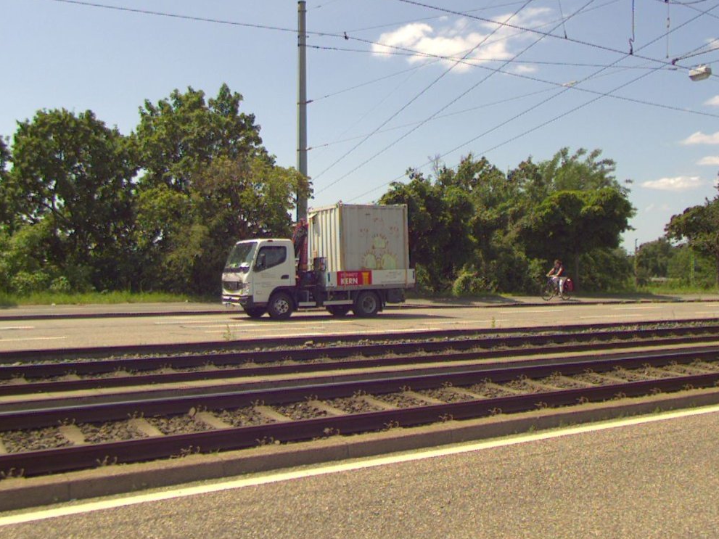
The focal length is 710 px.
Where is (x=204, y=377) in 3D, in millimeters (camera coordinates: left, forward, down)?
(1797, 8161, 1197)

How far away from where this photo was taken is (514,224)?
3604cm

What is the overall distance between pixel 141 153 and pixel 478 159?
66.4 ft

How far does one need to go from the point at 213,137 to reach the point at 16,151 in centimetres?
989

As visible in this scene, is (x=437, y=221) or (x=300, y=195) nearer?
(x=300, y=195)

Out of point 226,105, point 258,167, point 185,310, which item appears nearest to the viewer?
point 185,310

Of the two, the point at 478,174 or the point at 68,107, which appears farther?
the point at 478,174

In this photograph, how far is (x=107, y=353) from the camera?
10.4 metres

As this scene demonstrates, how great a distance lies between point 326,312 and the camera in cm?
2012

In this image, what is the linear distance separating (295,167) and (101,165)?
295 inches

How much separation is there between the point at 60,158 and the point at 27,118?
3.37 metres

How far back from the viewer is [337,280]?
20.7 metres

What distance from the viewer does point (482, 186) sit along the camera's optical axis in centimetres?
3715

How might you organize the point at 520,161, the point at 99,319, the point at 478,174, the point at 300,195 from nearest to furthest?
the point at 99,319, the point at 300,195, the point at 520,161, the point at 478,174

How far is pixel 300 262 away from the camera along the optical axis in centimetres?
1991

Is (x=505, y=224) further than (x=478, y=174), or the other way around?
(x=478, y=174)

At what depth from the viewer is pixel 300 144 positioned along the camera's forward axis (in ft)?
92.7

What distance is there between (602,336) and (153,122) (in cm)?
2449

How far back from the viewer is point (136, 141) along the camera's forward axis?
27.8m

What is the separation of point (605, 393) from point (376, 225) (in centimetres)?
1423

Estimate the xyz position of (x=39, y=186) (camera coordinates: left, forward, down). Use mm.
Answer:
(13969, 30166, -3469)

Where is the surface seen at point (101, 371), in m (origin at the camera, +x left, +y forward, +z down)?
(3.48, 9.40, 1.32)

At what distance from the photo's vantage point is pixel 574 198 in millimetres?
35726
